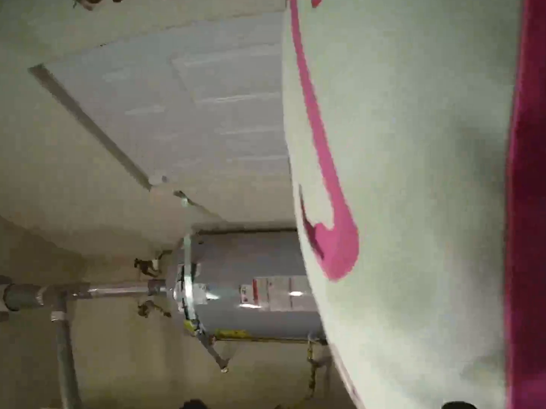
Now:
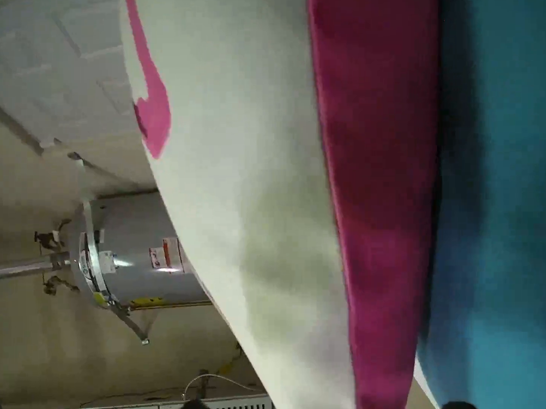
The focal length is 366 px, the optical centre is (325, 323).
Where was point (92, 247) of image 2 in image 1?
[188, 278]
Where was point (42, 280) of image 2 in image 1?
[137, 303]
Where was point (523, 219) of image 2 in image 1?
out of view
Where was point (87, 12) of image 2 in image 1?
[200, 61]
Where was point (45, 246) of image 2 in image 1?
[144, 272]
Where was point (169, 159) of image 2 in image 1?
[344, 281]
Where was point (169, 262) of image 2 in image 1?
[257, 299]
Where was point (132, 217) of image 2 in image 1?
[228, 255]
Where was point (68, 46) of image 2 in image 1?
[181, 92]
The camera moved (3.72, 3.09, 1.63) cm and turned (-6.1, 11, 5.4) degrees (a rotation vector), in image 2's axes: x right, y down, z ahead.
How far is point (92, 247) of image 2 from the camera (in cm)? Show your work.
In image 1: (188, 278)
Lens distortion: too large to triangulate
Depth by eye ~ 174.9 cm
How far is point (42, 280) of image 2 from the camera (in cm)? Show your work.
In image 1: (137, 303)
Lens distortion: too large to triangulate
Depth by eye ~ 225.3 cm
